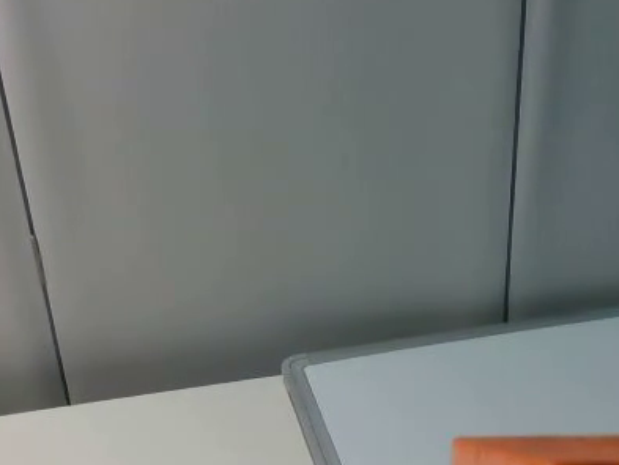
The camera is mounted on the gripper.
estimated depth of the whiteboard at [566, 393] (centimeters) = 75.8
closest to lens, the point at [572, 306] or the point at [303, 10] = point at [303, 10]
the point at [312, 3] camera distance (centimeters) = 74.0
